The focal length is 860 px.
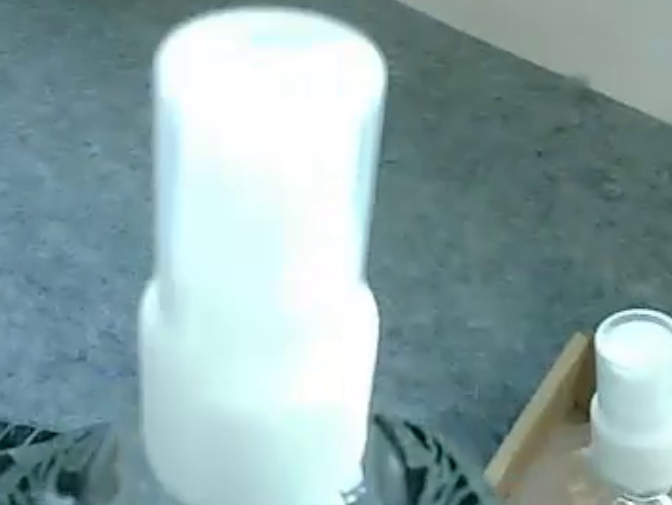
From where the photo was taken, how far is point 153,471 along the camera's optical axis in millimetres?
97

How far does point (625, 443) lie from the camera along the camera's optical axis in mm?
196

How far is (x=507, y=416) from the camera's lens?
33.9 centimetres

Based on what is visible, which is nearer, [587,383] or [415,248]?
[587,383]

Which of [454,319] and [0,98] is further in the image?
[0,98]

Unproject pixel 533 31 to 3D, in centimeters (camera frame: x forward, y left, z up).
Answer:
(49.5, -11.0, 12.3)

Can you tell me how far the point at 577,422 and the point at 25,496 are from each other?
27.2 cm

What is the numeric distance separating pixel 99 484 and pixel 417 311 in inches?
10.93

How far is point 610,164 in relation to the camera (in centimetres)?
43.8

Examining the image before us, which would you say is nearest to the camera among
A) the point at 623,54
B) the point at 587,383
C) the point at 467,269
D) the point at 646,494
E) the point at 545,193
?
the point at 646,494

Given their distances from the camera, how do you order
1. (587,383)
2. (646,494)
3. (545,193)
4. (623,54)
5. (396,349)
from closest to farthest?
1. (646,494)
2. (587,383)
3. (396,349)
4. (545,193)
5. (623,54)

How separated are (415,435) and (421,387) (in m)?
0.23

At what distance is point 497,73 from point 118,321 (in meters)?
0.25

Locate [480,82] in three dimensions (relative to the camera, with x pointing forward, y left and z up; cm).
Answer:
(47.8, -7.8, 9.2)

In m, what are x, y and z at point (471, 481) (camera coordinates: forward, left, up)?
(0.105, -0.016, -0.028)

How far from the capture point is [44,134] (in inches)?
17.18

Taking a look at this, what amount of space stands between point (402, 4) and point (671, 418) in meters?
0.38

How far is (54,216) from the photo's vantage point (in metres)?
0.40

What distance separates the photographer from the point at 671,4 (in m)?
0.44

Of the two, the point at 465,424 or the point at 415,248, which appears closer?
the point at 465,424

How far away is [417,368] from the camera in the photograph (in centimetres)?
35.1

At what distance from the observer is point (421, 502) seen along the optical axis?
0.335 ft

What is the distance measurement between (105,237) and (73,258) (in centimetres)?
1.8
